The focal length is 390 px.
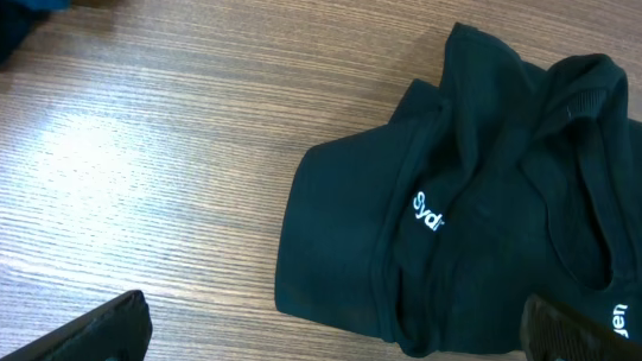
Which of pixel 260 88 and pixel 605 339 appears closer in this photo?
pixel 605 339

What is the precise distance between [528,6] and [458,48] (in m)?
0.096

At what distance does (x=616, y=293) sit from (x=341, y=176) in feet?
0.620

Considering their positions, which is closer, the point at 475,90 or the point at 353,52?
the point at 475,90

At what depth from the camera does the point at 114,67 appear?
0.797 ft

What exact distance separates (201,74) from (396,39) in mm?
134

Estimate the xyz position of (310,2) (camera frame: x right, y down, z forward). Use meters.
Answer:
(-0.007, -0.122, 0.263)

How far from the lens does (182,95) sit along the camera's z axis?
0.802ft

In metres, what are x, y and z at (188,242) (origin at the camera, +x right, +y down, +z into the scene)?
(-0.078, 0.037, 0.232)

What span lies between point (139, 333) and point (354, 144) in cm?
16.3

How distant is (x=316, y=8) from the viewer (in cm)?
26.2

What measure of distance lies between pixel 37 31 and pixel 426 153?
24.9 centimetres

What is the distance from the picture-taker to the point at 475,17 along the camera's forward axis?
0.901 feet

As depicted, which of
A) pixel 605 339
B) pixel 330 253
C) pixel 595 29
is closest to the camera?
pixel 605 339

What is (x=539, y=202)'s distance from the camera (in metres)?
0.228

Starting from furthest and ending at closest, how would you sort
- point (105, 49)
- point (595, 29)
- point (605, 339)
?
1. point (595, 29)
2. point (105, 49)
3. point (605, 339)

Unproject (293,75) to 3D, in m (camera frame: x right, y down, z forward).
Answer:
(-0.018, -0.069, 0.254)

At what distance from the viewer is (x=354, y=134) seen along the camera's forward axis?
0.239 meters

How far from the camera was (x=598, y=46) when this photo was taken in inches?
11.10

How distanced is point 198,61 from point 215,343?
0.567ft

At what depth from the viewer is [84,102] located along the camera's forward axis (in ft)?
0.780

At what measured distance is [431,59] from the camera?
0.873 ft

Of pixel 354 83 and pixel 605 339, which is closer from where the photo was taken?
pixel 605 339
